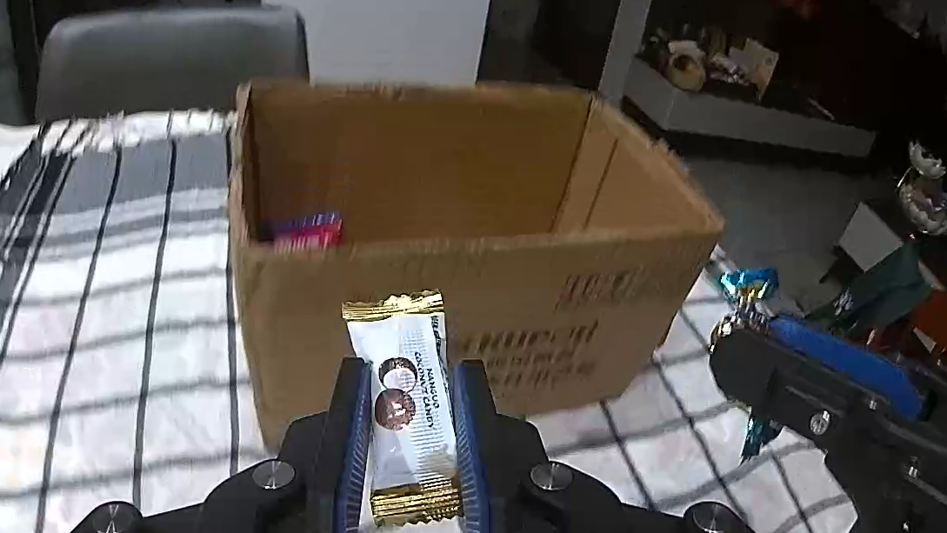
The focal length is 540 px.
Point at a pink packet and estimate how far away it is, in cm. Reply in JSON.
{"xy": [306, 229], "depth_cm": 35.3}
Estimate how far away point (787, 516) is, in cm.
25.6
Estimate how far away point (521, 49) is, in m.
3.36
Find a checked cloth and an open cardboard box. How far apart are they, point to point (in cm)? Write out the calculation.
Checked cloth: pixel (87, 344), depth ≈ 31.4 cm
Open cardboard box: pixel (469, 292), depth ≈ 21.9 cm
Difference across the image ≈ 25.1 cm
Depth difference = 31.4 - 21.9 = 9.5 cm
Distance = √(difference across the image² + depth difference²) = √(25.1² + 9.5²) = 26.8 cm
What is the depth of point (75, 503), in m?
0.23
